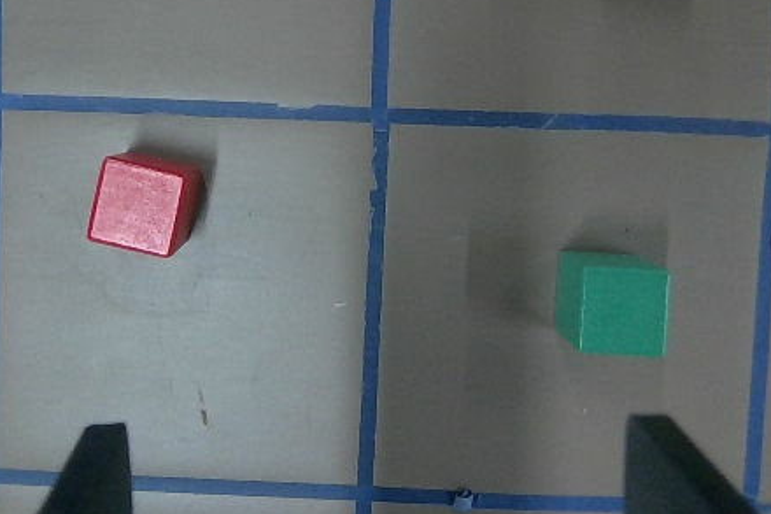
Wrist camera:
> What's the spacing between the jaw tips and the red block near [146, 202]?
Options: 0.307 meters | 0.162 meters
0.307 meters
